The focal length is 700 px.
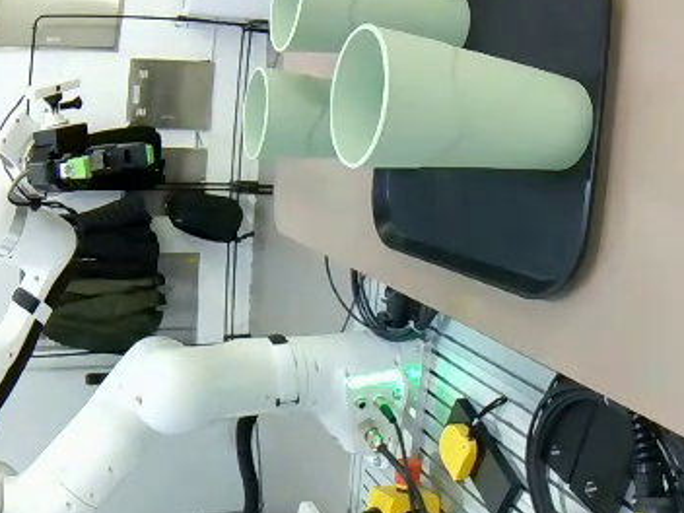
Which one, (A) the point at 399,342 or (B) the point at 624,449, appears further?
(A) the point at 399,342

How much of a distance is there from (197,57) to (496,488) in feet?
12.89

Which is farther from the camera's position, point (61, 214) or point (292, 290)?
point (292, 290)

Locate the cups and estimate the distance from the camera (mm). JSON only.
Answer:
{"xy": [471, 96], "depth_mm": 406}

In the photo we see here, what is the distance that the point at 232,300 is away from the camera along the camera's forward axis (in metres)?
4.59

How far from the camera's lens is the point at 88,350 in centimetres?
417.5

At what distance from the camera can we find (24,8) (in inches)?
150.13

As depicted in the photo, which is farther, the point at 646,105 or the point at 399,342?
the point at 399,342

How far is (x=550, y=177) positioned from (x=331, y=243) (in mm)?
451

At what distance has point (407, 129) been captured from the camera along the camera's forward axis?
1.305 feet

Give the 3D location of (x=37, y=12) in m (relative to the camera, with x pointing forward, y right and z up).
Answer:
(3.843, -1.832, 1.511)

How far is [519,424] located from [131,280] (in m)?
3.56

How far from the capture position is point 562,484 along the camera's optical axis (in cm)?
68.5

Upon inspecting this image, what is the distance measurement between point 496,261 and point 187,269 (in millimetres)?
4049

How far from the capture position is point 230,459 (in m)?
4.59

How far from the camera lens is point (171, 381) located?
839 millimetres

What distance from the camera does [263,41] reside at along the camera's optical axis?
434.4 centimetres

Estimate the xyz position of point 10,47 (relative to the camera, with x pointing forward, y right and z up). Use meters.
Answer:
(3.836, -1.993, 1.305)
